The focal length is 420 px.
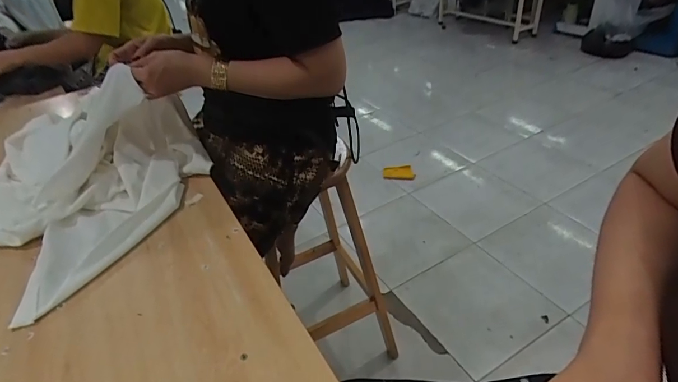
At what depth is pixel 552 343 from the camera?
1.264m

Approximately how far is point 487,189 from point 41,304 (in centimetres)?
166.8

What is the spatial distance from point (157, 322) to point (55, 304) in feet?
0.497

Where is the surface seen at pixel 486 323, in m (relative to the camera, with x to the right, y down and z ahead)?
(0.466, 0.418, 1.344)

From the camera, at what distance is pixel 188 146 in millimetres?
741

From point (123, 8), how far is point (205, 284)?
120.6 centimetres

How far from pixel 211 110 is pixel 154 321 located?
431 mm

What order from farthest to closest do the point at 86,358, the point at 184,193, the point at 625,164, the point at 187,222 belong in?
the point at 625,164 > the point at 184,193 > the point at 187,222 > the point at 86,358

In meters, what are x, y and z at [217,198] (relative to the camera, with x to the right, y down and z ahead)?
(-0.200, 0.013, 0.679)

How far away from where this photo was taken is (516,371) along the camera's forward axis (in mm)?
1235

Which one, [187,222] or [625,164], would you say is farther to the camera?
[625,164]

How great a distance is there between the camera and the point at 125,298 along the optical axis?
1.717ft

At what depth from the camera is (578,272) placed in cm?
142.9

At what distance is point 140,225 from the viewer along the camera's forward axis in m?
0.604

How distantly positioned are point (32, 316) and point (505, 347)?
1202 millimetres

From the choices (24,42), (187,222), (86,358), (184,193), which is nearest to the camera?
(86,358)

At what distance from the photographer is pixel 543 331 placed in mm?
1297

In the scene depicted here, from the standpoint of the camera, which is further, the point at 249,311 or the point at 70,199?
the point at 70,199

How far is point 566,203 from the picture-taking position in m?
1.710

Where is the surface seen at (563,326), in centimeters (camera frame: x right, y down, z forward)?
(68.3, 41.1, 129.9)

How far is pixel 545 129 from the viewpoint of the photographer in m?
2.192

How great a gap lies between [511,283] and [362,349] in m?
0.573

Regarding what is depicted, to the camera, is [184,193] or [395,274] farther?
[395,274]
